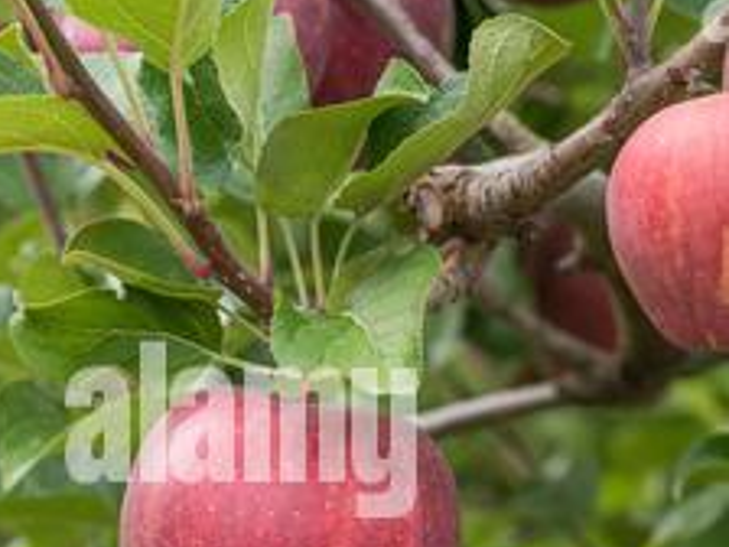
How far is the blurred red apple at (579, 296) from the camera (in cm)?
119.5
